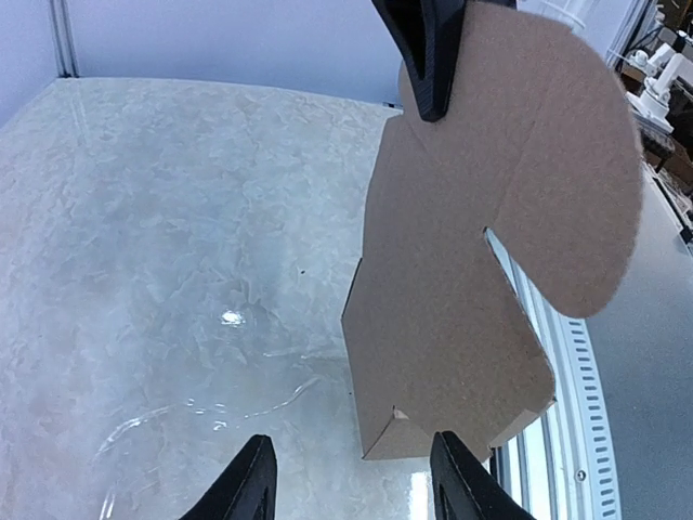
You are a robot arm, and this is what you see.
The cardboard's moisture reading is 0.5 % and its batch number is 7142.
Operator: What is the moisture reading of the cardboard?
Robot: 0.5 %
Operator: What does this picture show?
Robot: A folded piece of brown cardboard with rounded flaps stands over a pale, shiny, mottled surface, with black gripper fingers at the bottom edge and a slotted metal strip to the right.
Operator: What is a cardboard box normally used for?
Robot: Packing, storing or shipping things
Operator: I want to know how far the box at x=466, y=294 is from the camera. (Unit: m) Just the number.
Robot: 0.118
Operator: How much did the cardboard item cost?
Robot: The photo can't tell me that.
